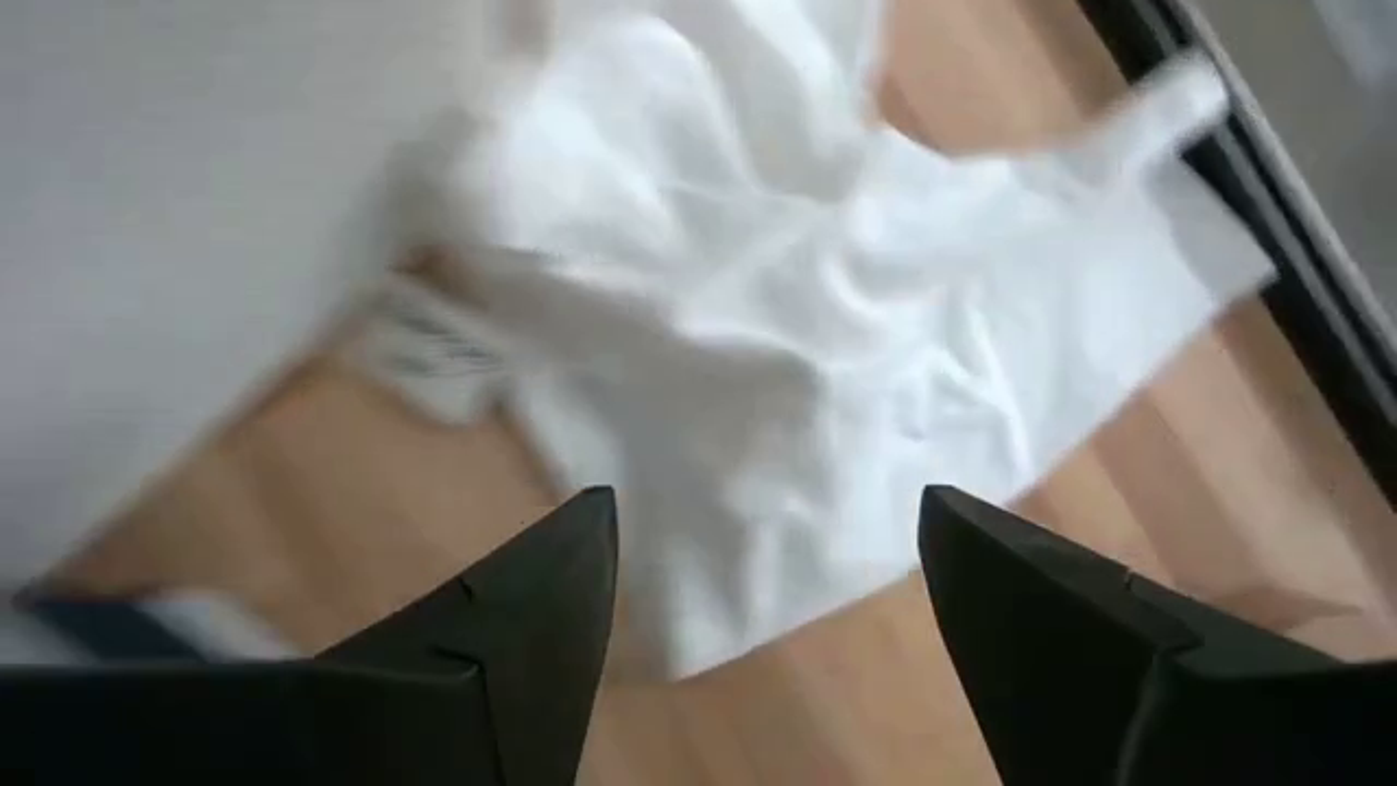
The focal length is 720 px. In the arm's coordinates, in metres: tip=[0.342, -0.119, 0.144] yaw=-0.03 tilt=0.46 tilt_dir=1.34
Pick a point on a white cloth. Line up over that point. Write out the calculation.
White cloth: at (817, 317)
Where the gripper would land: (694, 486)
Error right in the image ≈ 0.045 m
Error up in the image ≈ 0.062 m
Image right, in the arm's axes = (cos(yaw), sin(yaw)) = (cos(-0.03), sin(-0.03)) = (1.000, -0.030)
Image up, in the arm's axes = (-sin(yaw), cos(yaw)) = (0.030, 1.000)
Move = error right × image right + error up × image up = 0.045 × (1.000, -0.030) + 0.062 × (0.030, 1.000) = (0.047, 0.061) m
Target = tip + move = (0.342, -0.119) + (0.047, 0.061) = (0.389, -0.058) m
Distance to move = √(0.047² + 0.061²) = 0.077 m
Lined up before the move (within 0.02 m)? 0.077 ≥ 0.02, so no
